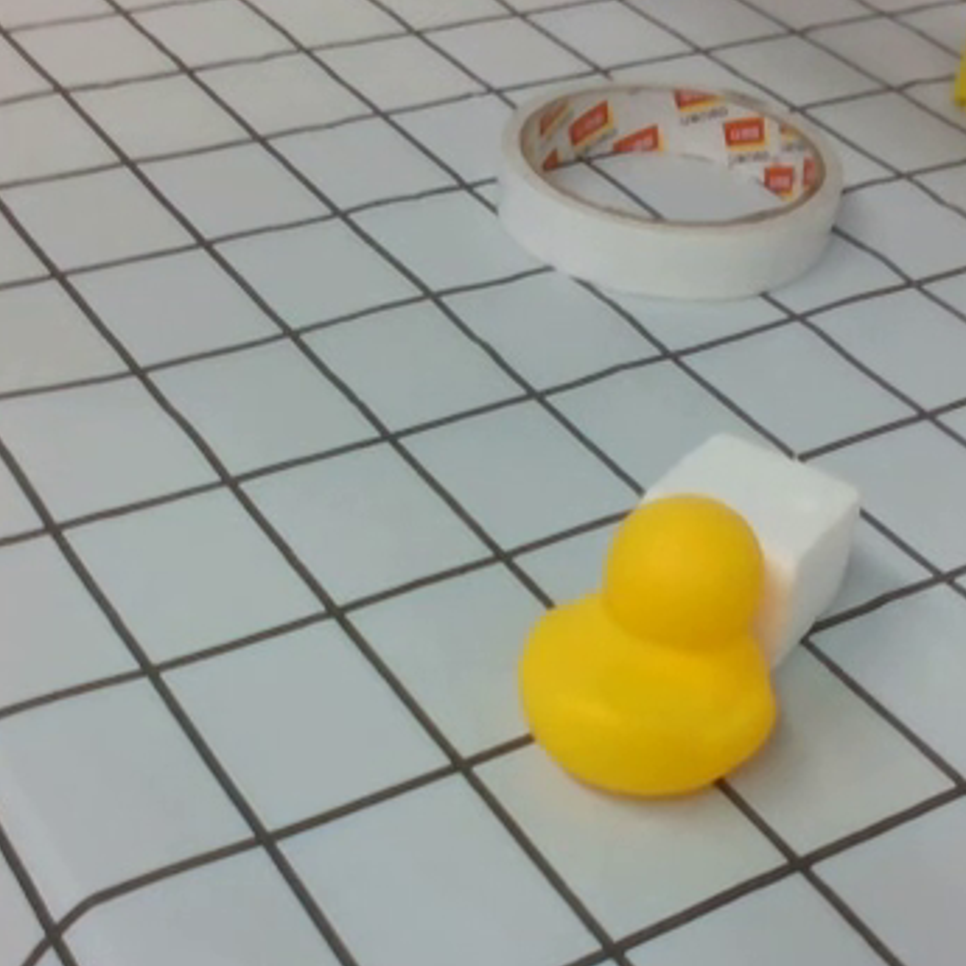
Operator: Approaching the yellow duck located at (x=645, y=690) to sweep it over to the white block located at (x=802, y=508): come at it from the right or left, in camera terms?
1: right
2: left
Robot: 2
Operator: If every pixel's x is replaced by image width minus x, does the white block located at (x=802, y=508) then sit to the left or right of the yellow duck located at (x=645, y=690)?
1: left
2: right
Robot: 1
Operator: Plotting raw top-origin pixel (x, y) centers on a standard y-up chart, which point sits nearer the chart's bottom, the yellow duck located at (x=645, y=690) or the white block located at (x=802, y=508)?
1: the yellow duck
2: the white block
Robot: 2
